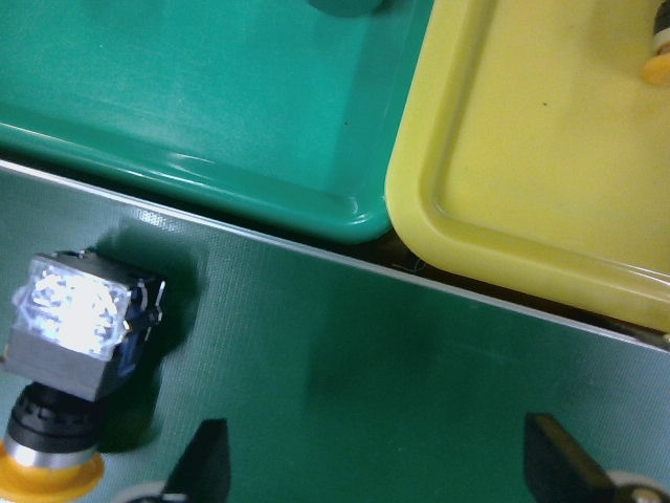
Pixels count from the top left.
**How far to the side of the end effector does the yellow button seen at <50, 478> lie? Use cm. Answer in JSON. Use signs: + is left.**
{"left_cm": 10}

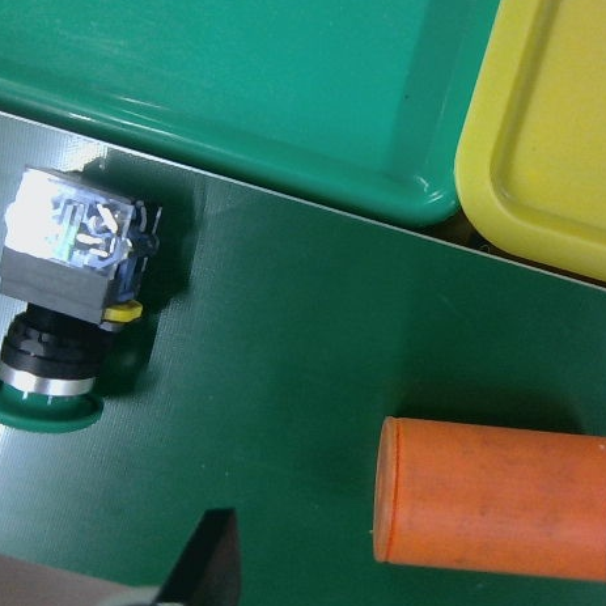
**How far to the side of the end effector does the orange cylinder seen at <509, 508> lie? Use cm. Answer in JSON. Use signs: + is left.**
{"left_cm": -3}

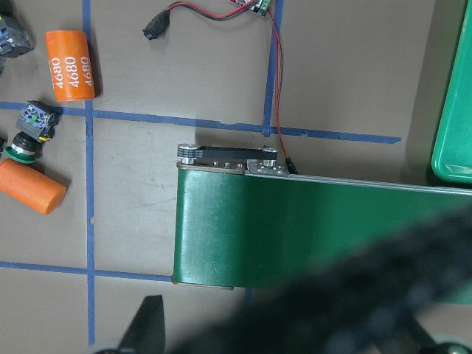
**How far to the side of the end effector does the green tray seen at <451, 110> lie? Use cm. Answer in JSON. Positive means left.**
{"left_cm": -26}

